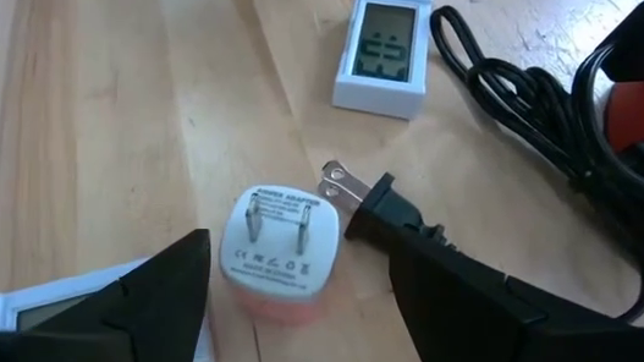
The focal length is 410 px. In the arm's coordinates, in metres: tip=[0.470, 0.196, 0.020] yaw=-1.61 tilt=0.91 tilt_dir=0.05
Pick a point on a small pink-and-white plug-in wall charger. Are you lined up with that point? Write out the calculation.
Small pink-and-white plug-in wall charger: at (278, 256)
Where the gripper would land if lowered straight down: (310, 252)
Error right in the picture ≈ -0.009 m
Error up in the picture ≈ -0.003 m
Picture right, in the arm's axes = (cos(yaw), sin(yaw)) = (cos(-1.61), sin(-1.61)) = (-0.039, -0.999)
Picture up, in the arm's axes = (-sin(yaw), cos(yaw)) = (0.999, -0.039)
Move = error right × picture right + error up × picture up = -0.009 × (-0.039, -0.999) + (-0.003) × (0.999, -0.039) = (-0.003, 0.009) m
Target = tip + move = (0.470, 0.196) + (-0.003, 0.009) = (0.467, 0.205) m
Length of the move = √((-0.003)² + 0.009²) = 0.009 m
Lined up (within 0.02 m)? 0.009 < 0.02, so yes
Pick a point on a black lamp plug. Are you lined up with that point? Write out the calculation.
Black lamp plug: at (383, 209)
Where the gripper would land if lowered straight down: (310, 252)
Error right in the picture ≈ 0.023 m
Error up in the picture ≈ 0.018 m
Picture right, in the arm's axes = (cos(yaw), sin(yaw)) = (cos(-1.61), sin(-1.61)) = (-0.039, -0.999)
Picture up, in the arm's axes = (-sin(yaw), cos(yaw)) = (0.999, -0.039)
Move = error right × picture right + error up × picture up = 0.023 × (-0.039, -0.999) + 0.018 × (0.999, -0.039) = (0.017, -0.024) m
Target = tip + move = (0.470, 0.196) + (0.017, -0.024) = (0.487, 0.172) m
Length of the move = √(0.017² + (-0.024)²) = 0.029 m
Lined up (within 0.02 m)? 0.029 ≥ 0.02, so no
